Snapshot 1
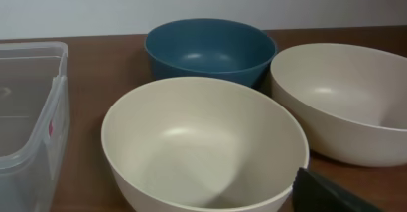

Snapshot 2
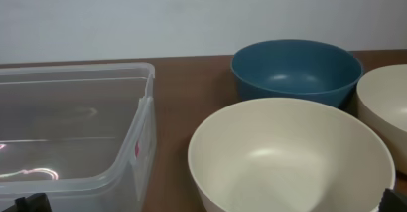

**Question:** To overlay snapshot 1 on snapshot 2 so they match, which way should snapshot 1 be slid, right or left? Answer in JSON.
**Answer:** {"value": "right"}

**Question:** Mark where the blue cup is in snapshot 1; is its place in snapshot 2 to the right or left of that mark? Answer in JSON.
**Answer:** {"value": "right"}

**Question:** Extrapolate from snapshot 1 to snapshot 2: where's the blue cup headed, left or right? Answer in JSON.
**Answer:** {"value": "right"}

